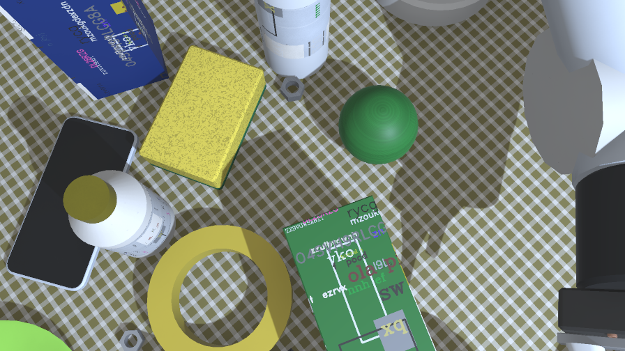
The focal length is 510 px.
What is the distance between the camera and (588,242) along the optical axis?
30.0cm

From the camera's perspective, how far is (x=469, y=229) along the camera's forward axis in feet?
1.446

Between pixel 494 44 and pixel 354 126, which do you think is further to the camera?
pixel 494 44

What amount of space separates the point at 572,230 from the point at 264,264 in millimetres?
265

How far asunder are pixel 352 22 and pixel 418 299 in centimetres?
26.3

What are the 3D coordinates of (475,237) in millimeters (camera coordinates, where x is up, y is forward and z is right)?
(-53, 439, 139)

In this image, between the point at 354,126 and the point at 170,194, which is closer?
the point at 354,126

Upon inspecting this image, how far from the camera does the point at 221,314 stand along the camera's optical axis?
1.391ft

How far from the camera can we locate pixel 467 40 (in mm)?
486

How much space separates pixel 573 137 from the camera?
33.1cm

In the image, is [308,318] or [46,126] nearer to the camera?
[308,318]

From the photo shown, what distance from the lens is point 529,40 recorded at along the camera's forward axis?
0.486 meters

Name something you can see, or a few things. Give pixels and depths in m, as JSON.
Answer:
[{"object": "nut", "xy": [125, 338], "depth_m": 0.414}, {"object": "phone", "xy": [46, 215], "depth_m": 0.437}, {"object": "bottle", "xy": [119, 214], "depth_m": 0.349}, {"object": "sponge", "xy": [204, 117], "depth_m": 0.432}]

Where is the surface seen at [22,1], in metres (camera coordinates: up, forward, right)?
(0.112, 0.329, -0.186)

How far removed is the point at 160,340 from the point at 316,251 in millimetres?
152

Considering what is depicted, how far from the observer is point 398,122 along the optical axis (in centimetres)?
39.9

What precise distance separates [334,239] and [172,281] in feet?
0.479

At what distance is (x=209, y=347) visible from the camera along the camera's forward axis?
395mm
